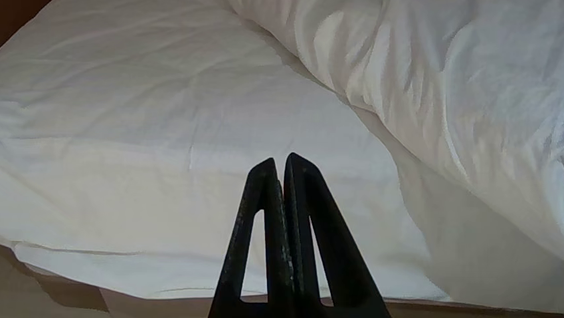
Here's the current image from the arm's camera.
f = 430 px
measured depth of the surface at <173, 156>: 54.5 centimeters.
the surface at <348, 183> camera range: 54.9 centimeters.
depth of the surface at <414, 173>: 53.6 centimeters.
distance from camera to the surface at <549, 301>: 61.8 centimeters.
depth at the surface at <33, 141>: 55.5 centimeters.
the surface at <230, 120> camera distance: 56.4 centimeters.
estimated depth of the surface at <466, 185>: 46.2 centimeters.
